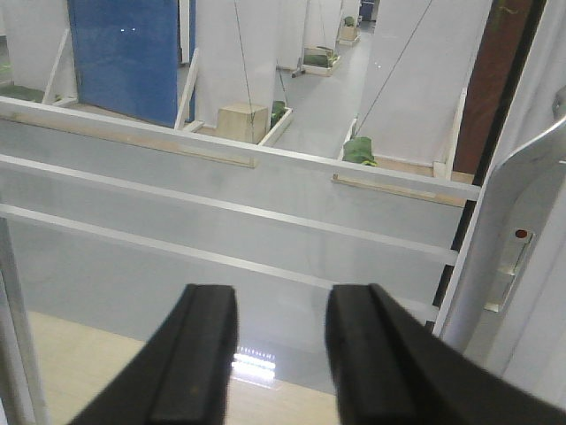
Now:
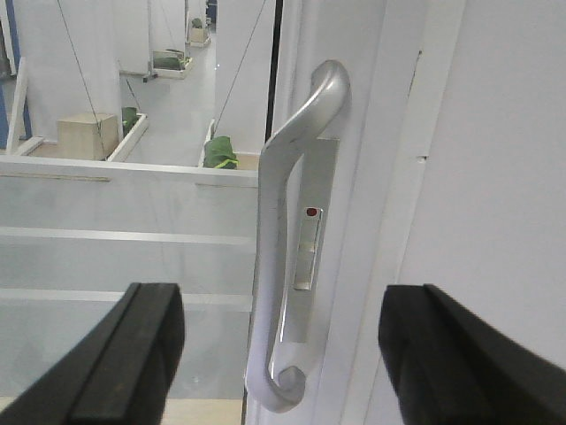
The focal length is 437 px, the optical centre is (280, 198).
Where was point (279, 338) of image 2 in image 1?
hidden
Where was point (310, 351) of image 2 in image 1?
hidden
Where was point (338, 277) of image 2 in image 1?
[534, 306]
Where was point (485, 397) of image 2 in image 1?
on the gripper
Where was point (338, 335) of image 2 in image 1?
[519, 365]
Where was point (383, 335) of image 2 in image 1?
on the gripper
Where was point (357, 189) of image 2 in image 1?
out of view
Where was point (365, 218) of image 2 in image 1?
out of view
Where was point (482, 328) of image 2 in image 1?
on the gripper
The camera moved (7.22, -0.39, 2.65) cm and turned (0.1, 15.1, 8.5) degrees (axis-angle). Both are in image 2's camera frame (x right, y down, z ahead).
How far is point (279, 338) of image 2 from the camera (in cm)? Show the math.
In image 1: hidden, so can't triangulate
Depth ≈ 42.4 cm
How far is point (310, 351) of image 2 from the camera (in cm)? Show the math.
In image 1: hidden, so can't triangulate
Depth ≈ 44.0 cm
